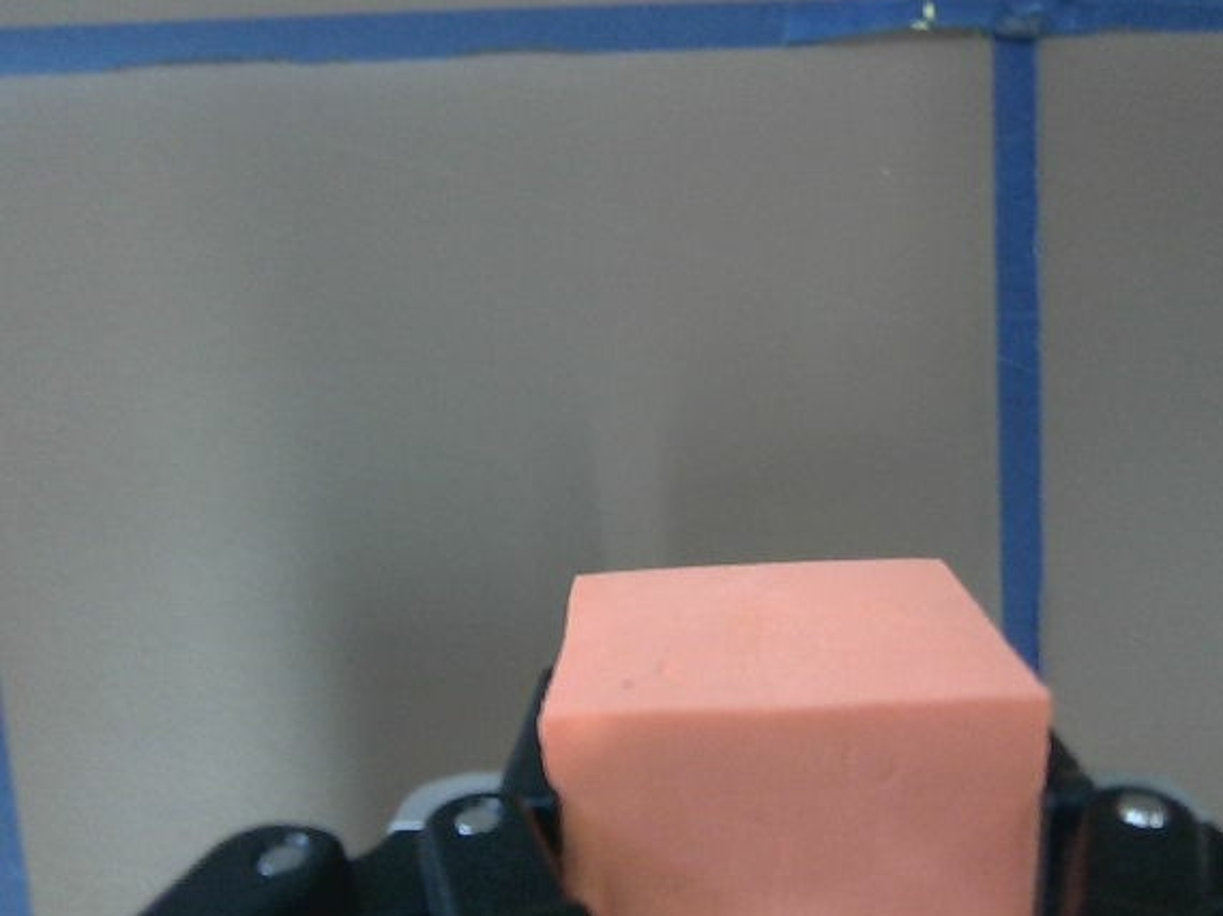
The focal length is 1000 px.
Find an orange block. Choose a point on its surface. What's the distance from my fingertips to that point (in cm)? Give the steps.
Where the fingertips would meet: at (776, 720), depth ≈ 15.9 cm
Orange block: at (794, 749), depth ≈ 11.9 cm
Forward = object depth - fingertip depth = 11.9 - 15.9 = -4.0 cm
Right of the fingertips ≈ -0.1 cm
Down from the fingertips ≈ -0.6 cm
Total distance = sqrt(forward^2 + right^2 + down^2) = sqrt((-4.0)^2 + (-0.1)^2 + (-0.6)^2) = 4.0 cm
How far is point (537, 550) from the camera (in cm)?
22.9
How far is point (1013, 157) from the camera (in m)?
0.222
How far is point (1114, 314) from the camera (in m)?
0.227
